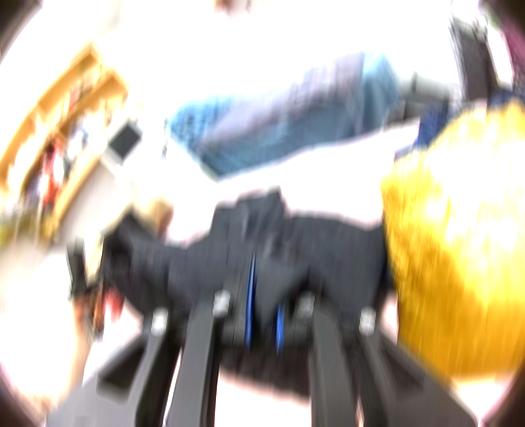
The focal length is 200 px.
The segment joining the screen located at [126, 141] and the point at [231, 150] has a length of 0.8 m.
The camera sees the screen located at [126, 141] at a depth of 1.2 m.
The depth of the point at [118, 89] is 1.2 m.
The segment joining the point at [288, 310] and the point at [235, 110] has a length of 1.7 m.
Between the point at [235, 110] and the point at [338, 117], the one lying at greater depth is the point at [235, 110].
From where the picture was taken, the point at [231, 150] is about 1.4 m away.
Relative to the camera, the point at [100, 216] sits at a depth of 1.4 m.
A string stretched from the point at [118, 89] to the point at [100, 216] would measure 1.2 m.
